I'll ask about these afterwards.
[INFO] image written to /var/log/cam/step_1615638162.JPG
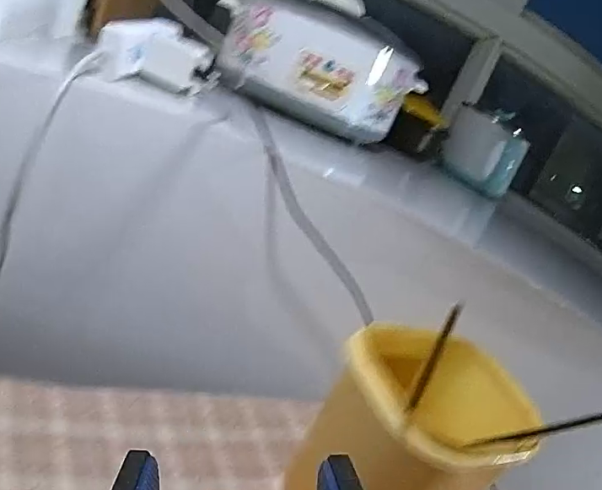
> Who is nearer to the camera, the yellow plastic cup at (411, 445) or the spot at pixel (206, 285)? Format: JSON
{"result": "yellow plastic cup at (411, 445)"}
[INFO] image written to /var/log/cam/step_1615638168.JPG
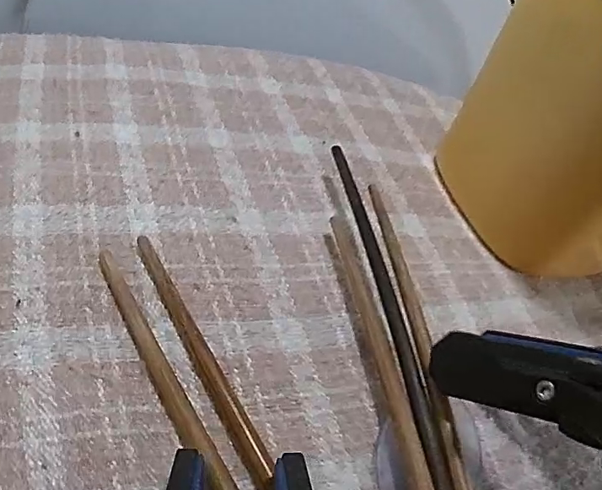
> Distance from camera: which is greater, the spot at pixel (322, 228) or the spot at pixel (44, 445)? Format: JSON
{"result": "spot at pixel (322, 228)"}
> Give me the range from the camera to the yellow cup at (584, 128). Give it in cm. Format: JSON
{"result_cm": 18.6}
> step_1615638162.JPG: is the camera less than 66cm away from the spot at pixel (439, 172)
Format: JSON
{"result": false}
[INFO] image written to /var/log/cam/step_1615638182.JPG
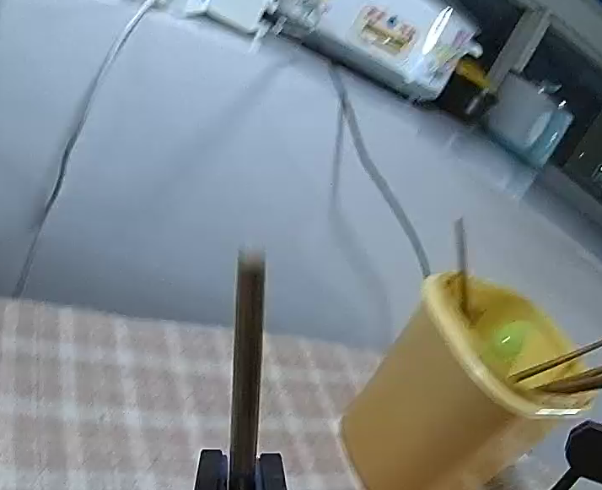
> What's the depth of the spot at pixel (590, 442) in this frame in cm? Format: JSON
{"result_cm": 15.6}
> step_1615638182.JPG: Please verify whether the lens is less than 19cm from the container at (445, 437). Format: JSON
{"result": false}
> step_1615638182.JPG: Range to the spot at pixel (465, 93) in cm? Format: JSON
{"result_cm": 87.4}
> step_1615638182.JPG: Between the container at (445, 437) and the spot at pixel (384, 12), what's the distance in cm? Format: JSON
{"result_cm": 48.9}
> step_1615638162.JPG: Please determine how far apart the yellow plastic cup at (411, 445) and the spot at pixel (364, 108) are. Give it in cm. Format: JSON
{"result_cm": 47.9}
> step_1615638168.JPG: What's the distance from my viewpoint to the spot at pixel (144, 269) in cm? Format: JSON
{"result_cm": 15.6}
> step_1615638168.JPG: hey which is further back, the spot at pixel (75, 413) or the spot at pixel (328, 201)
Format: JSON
{"result": "spot at pixel (328, 201)"}
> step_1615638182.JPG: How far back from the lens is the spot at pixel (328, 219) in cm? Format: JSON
{"result_cm": 49.5}
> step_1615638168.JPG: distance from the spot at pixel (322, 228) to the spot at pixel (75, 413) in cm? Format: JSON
{"result_cm": 11.6}
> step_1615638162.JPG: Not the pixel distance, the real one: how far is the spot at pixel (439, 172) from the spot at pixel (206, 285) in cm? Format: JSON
{"result_cm": 62.5}
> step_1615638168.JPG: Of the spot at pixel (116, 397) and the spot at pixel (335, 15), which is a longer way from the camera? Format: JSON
{"result": "spot at pixel (335, 15)"}
